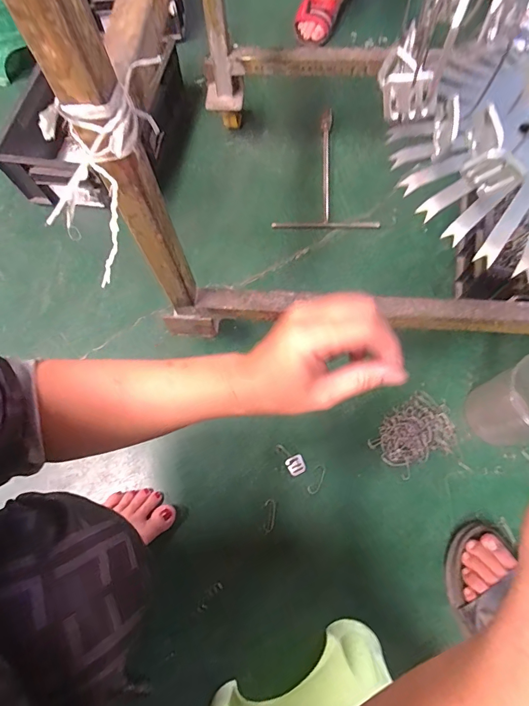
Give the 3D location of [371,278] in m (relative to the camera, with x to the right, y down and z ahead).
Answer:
(0.192, -0.135, 0.708)

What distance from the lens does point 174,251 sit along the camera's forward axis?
1.295ft

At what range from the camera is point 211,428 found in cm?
61.3

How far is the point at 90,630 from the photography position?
8.56 inches

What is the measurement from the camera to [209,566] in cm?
54.8

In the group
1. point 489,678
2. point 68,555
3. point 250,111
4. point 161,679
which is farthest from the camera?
point 250,111

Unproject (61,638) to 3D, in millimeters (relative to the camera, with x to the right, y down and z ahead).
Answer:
(-108, 152, 209)

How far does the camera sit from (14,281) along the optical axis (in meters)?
0.728

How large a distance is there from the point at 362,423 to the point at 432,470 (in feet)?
0.394

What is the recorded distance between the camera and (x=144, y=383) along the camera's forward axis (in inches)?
11.78

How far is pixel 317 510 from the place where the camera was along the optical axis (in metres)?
0.568

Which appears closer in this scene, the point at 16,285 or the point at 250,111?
the point at 16,285

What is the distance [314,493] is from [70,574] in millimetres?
401

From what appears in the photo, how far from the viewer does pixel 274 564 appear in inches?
21.58

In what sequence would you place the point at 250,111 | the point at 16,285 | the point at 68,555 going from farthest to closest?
1. the point at 250,111
2. the point at 16,285
3. the point at 68,555

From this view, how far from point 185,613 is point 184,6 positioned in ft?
4.185

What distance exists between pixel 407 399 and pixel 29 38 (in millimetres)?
587

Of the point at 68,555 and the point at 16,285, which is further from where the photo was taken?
the point at 16,285

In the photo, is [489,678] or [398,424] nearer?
[489,678]

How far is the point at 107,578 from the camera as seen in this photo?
0.236 metres

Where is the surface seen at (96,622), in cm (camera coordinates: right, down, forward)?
(-9.4, 15.1, 22.1)

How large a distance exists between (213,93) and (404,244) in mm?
468

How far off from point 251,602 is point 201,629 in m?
0.073
